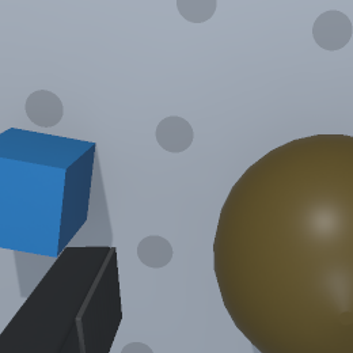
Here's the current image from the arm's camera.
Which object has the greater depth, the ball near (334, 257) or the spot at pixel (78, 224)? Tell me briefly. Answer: The spot at pixel (78, 224) is the farther one.
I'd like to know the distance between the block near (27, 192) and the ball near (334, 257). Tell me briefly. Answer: Just about 78 millimetres.
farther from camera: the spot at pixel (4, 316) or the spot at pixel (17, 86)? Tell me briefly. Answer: the spot at pixel (4, 316)
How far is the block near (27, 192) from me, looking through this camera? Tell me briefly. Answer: About 145 millimetres from the camera.
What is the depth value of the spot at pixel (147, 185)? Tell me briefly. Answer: 166 millimetres from the camera.
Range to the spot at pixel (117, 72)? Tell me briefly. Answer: Looks like 157 millimetres.
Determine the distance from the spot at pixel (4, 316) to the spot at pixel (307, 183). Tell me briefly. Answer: 117 millimetres
